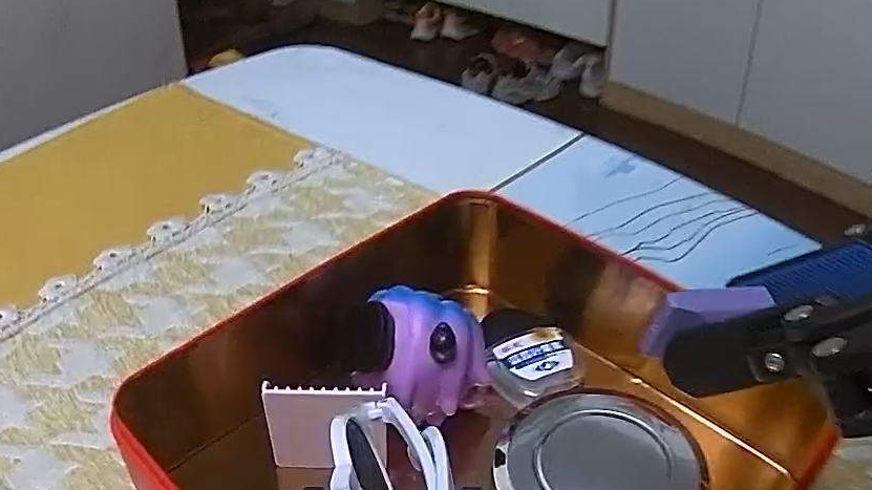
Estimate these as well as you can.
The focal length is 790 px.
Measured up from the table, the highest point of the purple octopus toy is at 61 millimetres.
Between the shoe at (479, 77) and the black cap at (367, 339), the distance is 2001 millimetres.
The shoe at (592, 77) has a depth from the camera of 2172 millimetres.
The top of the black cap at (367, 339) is 53 millimetres above the table.
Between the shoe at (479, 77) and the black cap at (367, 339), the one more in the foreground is the black cap.
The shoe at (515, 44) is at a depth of 2374 millimetres.
